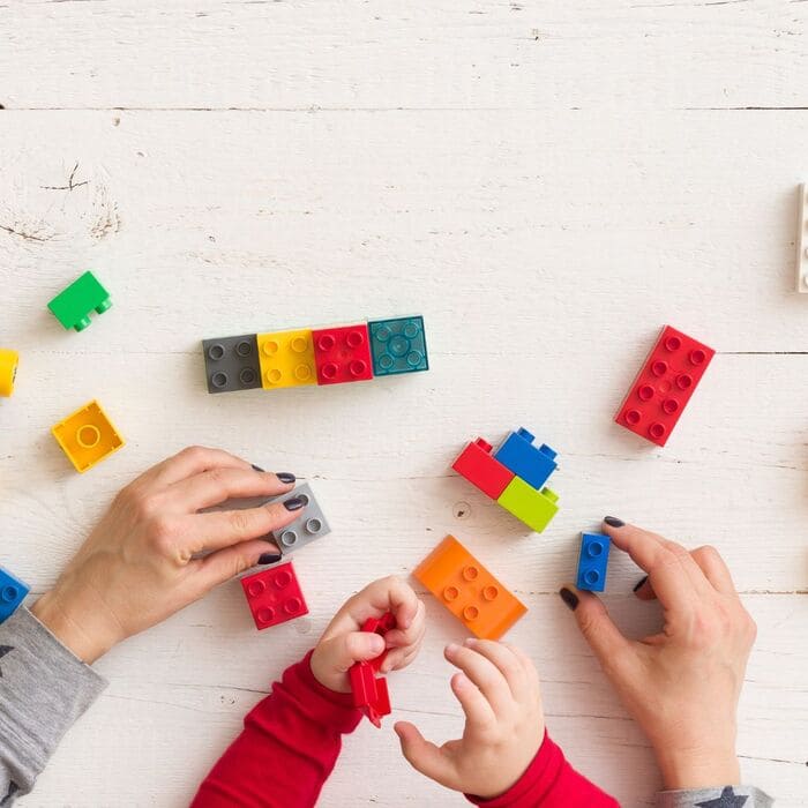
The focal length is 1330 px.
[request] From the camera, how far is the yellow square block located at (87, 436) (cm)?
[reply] 75.6cm
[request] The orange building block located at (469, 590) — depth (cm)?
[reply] 75.5cm
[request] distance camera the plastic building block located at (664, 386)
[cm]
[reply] 75.3cm
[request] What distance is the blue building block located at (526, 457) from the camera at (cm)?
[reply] 74.7cm
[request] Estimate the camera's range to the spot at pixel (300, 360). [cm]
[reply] 74.5cm
